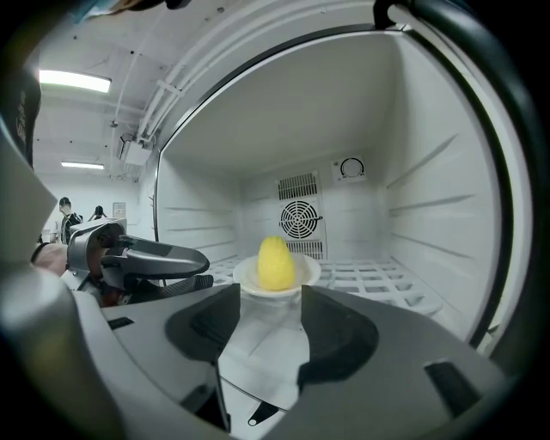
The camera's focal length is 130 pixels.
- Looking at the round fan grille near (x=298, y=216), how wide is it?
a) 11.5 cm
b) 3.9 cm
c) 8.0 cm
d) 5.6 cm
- c) 8.0 cm
